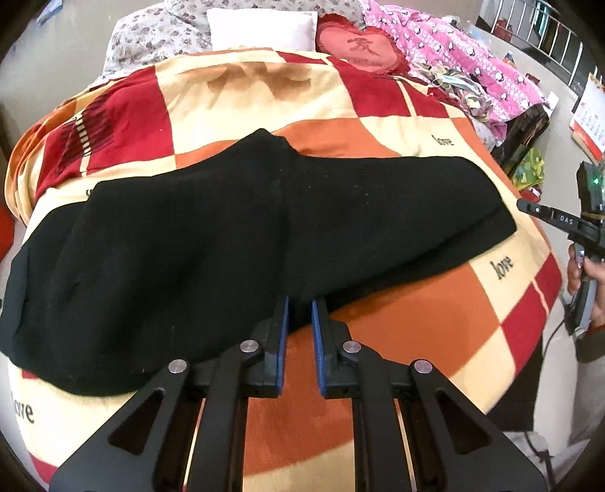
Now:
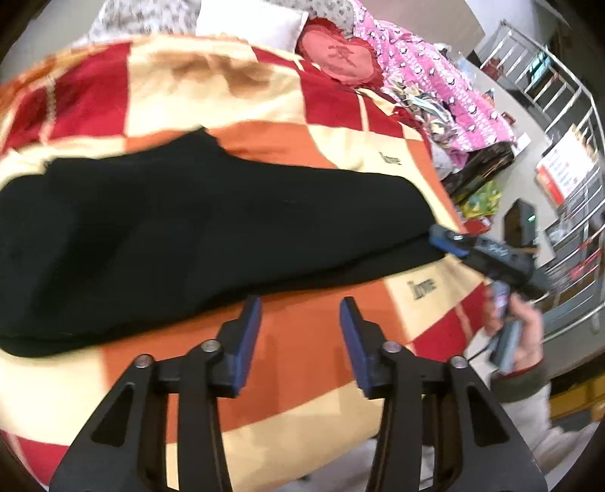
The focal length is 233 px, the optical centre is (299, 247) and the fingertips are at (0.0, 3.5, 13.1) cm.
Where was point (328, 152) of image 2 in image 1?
[387, 142]
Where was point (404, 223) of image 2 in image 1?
[474, 203]
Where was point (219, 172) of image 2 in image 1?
[296, 173]
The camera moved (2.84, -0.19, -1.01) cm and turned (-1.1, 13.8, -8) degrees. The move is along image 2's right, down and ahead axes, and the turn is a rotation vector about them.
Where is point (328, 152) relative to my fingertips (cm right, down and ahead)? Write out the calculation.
In image 1: (387, 142)
Lens distortion: too large to triangulate
Depth by eye: about 31.6 cm
Right of the camera: about 4.2 cm
Down from the camera: about -13.7 cm
Offset = (right, down, depth) - fingertips = (4.2, -13.7, 31.6) - (0.0, 3.5, 13.1) = (4.2, -17.2, 18.5) cm
Between the fingers? no
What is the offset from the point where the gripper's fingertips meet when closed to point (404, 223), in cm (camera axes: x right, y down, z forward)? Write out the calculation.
In image 1: (474, 203)
Lens distortion: too large to triangulate
Depth by eye: about 26.6 cm
Right of the camera: about 12.9 cm
Down from the camera: about -3.0 cm
Offset = (right, down, depth) - fingertips = (12.9, -3.0, 26.6) - (0.0, 3.5, 13.1) = (12.9, -6.5, 13.5) cm
Between the fingers? no
